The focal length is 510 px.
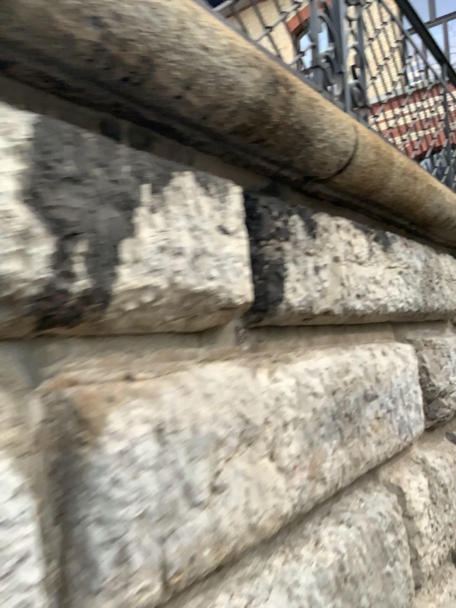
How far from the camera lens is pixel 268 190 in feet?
4.67

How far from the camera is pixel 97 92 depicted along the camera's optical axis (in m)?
0.87

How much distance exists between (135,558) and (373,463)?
0.96m

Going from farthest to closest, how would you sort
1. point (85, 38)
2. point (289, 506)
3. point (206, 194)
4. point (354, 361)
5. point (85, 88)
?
1. point (354, 361)
2. point (289, 506)
3. point (206, 194)
4. point (85, 88)
5. point (85, 38)

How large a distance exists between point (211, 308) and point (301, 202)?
2.02ft

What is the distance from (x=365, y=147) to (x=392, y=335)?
2.57ft

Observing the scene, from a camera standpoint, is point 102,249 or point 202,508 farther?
point 202,508

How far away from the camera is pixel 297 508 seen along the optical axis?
3.65ft

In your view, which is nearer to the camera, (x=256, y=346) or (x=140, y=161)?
(x=140, y=161)

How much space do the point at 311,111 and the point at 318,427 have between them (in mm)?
754

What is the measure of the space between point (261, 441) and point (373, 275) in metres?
0.83

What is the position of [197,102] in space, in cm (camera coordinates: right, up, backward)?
(-6, 36, -94)

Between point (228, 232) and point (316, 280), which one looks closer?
point (228, 232)

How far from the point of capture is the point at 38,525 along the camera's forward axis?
645 millimetres

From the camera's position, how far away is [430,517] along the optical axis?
69.1 inches

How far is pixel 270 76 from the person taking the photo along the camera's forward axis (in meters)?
1.04

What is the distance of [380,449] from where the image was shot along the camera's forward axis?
1.56m

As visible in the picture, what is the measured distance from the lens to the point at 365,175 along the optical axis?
5.12 feet

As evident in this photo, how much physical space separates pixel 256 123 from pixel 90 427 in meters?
0.70

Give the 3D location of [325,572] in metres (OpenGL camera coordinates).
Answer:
(0.22, -0.61, -1.13)

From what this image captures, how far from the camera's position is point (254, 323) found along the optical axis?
1227 millimetres

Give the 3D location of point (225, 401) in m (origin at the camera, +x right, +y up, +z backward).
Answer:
(0.00, -0.20, -0.98)

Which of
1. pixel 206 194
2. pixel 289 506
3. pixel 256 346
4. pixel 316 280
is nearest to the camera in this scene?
pixel 206 194
